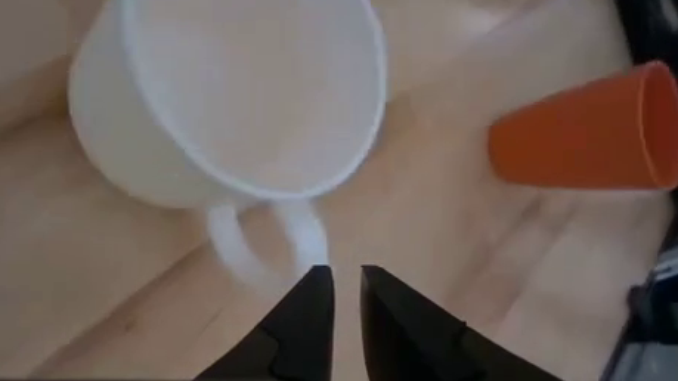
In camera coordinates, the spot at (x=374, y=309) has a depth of 9.0 centimeters.
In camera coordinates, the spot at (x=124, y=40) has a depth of 11.3 centimeters.
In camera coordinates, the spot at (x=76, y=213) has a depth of 18.1 centimeters.
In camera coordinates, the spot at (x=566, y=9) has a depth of 47.6 centimeters.
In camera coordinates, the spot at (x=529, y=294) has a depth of 39.0 centimeters.
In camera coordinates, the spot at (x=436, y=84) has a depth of 33.6 centimeters.
